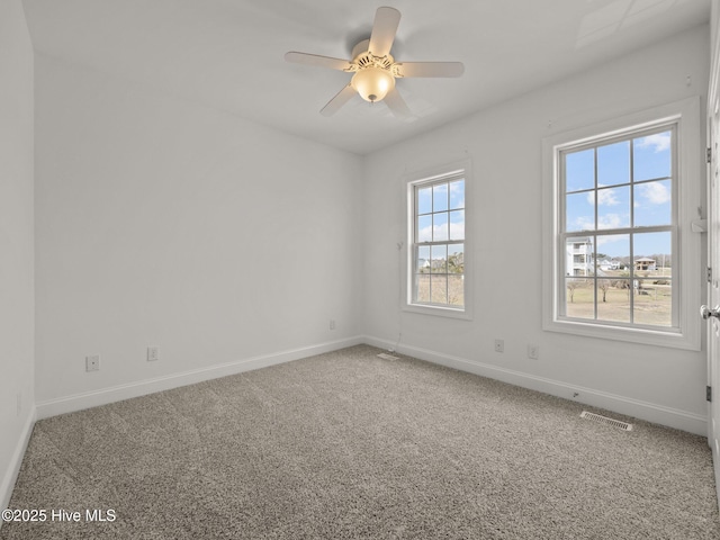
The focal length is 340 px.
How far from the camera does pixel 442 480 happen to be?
174 centimetres

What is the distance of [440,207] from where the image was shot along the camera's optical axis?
394 centimetres

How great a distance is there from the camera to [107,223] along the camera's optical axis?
2711 mm

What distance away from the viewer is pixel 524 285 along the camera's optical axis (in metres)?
3.06

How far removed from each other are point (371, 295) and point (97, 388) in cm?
301

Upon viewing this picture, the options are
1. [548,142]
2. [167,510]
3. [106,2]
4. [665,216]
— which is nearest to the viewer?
[167,510]

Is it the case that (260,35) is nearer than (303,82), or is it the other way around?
(260,35)

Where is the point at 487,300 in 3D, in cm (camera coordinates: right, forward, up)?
(126, 334, -31)

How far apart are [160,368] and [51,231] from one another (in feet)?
4.46

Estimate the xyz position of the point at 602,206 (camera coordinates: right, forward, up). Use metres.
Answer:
(1.95, 2.72, 0.51)

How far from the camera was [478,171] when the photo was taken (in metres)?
3.39

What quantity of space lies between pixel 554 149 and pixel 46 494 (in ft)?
13.1

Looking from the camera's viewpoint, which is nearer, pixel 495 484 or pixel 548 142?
pixel 495 484

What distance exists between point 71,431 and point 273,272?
208 cm

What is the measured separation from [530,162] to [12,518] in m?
3.97

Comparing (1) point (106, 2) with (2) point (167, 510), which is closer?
(2) point (167, 510)

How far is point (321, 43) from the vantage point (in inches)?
92.1

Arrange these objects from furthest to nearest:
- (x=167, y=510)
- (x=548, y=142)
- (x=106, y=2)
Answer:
(x=548, y=142)
(x=106, y=2)
(x=167, y=510)

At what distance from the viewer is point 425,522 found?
146cm

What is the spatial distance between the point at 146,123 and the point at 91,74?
46cm

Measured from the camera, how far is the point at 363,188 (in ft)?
15.4

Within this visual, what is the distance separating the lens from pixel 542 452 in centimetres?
200

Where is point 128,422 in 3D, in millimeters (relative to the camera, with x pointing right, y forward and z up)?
(-1629, 2375, -1074)
